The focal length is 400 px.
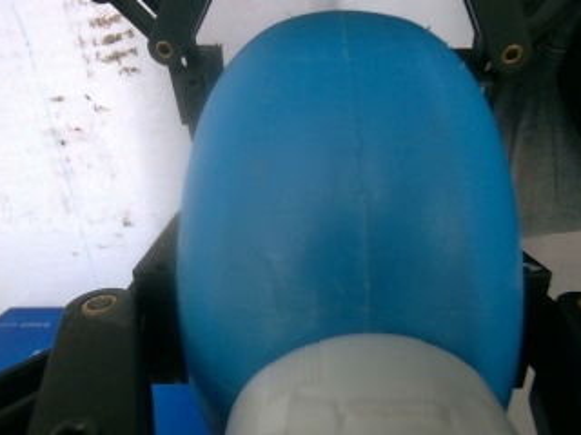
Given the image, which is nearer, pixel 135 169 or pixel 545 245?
pixel 135 169

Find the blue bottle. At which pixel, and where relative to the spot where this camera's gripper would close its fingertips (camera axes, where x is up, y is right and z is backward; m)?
(353, 209), offset (0.009, 0.003, 0.048)

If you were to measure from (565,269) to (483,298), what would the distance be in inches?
46.70

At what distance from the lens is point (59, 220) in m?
0.317

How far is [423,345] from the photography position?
62 mm

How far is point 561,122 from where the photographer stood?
41.3 centimetres

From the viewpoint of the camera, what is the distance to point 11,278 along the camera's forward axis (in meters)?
0.341

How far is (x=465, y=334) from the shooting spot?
0.067 m

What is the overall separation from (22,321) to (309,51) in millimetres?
368

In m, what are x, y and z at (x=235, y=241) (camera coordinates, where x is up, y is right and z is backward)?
(-0.004, -0.010, -0.068)

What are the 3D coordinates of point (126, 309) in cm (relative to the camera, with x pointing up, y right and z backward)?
(-1.7, -3.1, -7.3)

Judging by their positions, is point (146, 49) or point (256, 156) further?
point (146, 49)

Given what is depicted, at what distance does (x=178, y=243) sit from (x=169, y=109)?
0.229 m

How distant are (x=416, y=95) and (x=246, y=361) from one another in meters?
0.055

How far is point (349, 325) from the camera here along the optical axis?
6.5cm

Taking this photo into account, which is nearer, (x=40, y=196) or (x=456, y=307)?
(x=456, y=307)

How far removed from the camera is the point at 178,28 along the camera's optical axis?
0.307 ft

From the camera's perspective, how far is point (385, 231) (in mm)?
66
